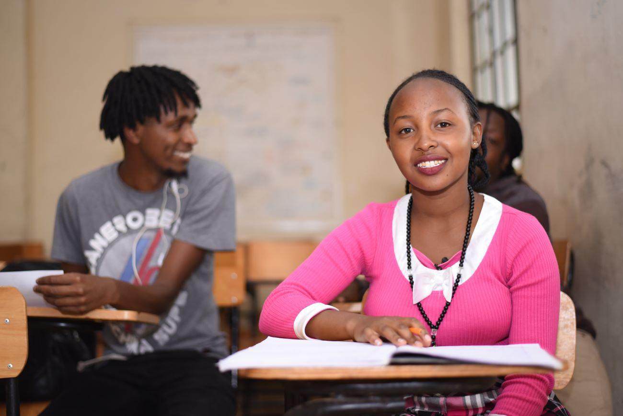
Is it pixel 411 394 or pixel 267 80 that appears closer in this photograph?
pixel 411 394

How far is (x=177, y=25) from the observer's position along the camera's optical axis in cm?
522

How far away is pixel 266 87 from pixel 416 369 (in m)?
4.58

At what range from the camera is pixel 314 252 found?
4.68 ft

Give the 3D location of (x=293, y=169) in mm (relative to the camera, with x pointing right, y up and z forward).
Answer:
(-152, 322, 5199)

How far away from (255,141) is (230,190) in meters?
3.16

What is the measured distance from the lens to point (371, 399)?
0.93 metres

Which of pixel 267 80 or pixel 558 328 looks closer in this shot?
pixel 558 328

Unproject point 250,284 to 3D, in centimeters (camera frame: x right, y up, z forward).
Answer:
(-41, -52, 415)

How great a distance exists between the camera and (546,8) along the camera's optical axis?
8.68 feet

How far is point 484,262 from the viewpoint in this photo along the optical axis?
1291 millimetres

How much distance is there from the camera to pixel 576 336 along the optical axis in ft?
5.99

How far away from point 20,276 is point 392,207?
37.4 inches

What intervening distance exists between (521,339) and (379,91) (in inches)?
166

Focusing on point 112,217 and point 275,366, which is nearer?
point 275,366

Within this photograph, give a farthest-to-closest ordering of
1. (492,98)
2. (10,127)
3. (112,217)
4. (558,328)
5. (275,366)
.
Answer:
(10,127) → (492,98) → (112,217) → (558,328) → (275,366)

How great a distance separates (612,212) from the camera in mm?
2045

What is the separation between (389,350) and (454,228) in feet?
1.72

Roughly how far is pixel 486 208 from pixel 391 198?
147 inches

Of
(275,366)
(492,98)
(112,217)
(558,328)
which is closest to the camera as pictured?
(275,366)

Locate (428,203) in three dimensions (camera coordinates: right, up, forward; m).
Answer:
(0.27, 0.01, 1.41)

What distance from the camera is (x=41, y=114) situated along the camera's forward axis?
5223 mm

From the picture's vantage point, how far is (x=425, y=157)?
52.6 inches
